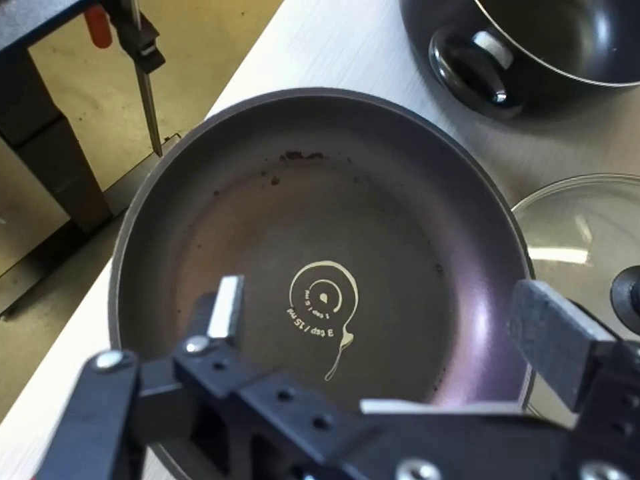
camera depth of point (152, 442):
0.111 m
camera-to-point (139, 256) distance:
0.334 m
depth reading for point (177, 148):
0.337 m
sensor-to-point (21, 297) distance:
1.184 m
point (152, 442) to point (398, 388) dist:
0.317 m
point (286, 299) depth (from camera):
0.395 m
point (398, 388) compared to point (127, 403), nearer:
Point (127, 403)
measured distance point (177, 148) to point (21, 297):
1.090 m
